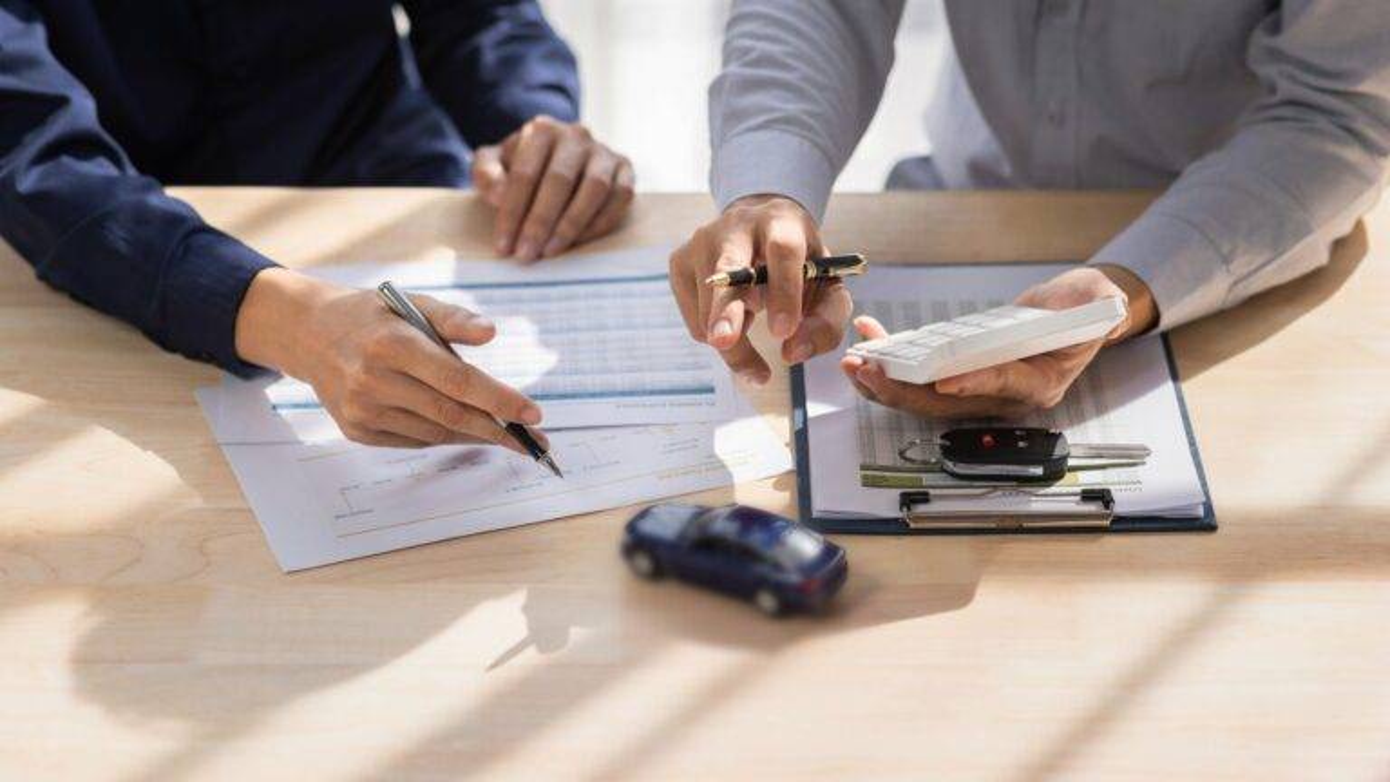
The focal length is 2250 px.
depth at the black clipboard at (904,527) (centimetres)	117
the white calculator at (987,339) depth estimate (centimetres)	119
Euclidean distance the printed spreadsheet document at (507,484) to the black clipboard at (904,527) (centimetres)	21
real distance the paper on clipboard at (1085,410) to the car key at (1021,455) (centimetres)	8
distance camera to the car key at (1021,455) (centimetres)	119
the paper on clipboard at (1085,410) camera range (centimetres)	125
